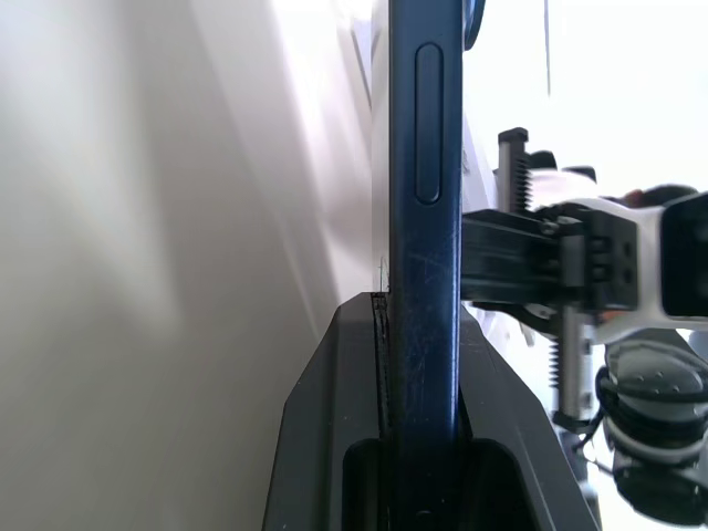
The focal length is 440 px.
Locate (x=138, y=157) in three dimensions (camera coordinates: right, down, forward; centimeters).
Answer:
(-5.0, -2.6, 10.0)

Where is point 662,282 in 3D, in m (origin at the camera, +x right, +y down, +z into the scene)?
(0.100, 0.005, 0.140)

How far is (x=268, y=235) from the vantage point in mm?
139

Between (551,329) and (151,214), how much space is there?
13.6 cm

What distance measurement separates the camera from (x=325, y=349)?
0.238ft

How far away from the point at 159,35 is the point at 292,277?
79 mm

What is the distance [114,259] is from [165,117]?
4.3cm

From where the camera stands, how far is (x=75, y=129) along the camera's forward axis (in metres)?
0.088

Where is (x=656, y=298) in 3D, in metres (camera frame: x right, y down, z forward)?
(0.099, 0.010, 0.142)

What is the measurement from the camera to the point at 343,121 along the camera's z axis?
217 millimetres

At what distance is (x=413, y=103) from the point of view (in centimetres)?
6.0

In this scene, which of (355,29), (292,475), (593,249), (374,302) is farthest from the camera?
(355,29)

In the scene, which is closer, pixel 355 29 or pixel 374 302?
pixel 374 302

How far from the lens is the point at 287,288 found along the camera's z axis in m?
0.141

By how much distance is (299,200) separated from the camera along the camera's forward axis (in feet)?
0.536

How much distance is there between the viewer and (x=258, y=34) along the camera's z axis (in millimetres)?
163

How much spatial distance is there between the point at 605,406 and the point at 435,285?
295 mm

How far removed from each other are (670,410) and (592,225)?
0.201 m

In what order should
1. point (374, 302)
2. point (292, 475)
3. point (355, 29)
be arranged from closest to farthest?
1. point (292, 475)
2. point (374, 302)
3. point (355, 29)

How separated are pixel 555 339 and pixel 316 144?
0.122 metres

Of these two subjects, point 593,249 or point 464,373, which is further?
point 593,249

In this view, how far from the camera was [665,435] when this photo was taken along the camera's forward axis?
0.285 metres

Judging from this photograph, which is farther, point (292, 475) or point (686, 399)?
point (686, 399)
